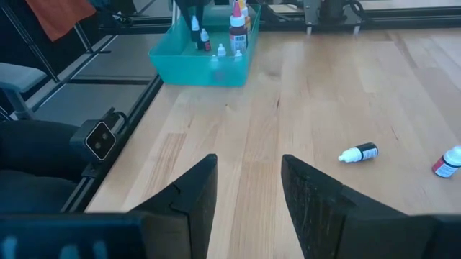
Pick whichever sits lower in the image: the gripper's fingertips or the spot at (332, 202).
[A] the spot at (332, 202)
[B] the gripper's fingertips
A
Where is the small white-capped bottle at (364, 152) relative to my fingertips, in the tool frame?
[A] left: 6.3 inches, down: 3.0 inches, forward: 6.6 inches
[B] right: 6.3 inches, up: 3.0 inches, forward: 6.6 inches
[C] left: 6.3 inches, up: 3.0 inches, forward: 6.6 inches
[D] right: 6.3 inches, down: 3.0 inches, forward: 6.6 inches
D
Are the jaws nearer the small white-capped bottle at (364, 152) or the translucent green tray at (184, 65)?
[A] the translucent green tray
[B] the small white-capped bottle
B
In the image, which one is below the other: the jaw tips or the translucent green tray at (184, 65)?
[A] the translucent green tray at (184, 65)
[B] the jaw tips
B
